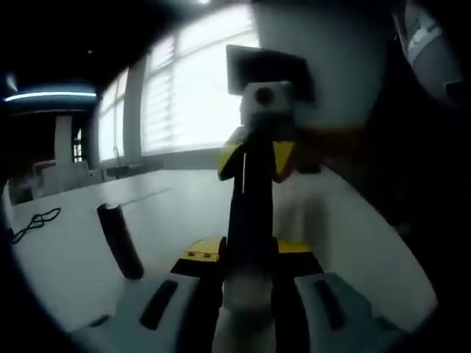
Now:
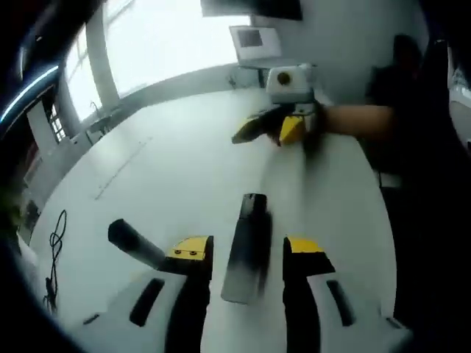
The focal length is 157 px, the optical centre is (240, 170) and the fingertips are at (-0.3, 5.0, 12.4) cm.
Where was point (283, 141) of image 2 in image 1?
[282, 174]
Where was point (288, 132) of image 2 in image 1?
[285, 161]
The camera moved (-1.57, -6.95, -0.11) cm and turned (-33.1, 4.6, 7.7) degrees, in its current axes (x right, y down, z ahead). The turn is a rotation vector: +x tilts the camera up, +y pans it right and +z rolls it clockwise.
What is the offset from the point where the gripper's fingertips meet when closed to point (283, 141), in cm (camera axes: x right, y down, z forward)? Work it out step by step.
In image 1: (282, 174)
Lens distortion: small
Corrected for the turn = (282, 174) rotated by (33.1, -4.6, -7.7) degrees = (268, 68)
Disparity in y = 68 - 141 = -73 px
Pixels from centre = 68 - 170 = -102 px
Depth = (focal length × move down - pixels from centre × move ahead) / disparity = (157 × (-6.95) - (-102) × (-0.11)) / (-73) = (-1091.15 - 11.22) / (-73) = -1102.37 / (-73) = 15.1 cm
Right of the camera ≈ 4.3 cm
Down from the camera ≈ -2.9 cm
Offset = (right, down, depth) - fingertips = (4.3, -2.9, 15.1) - (-0.3, 5.0, 12.4) = (4.6, -7.9, 2.7) cm
Is that point where the fingertips would close? no
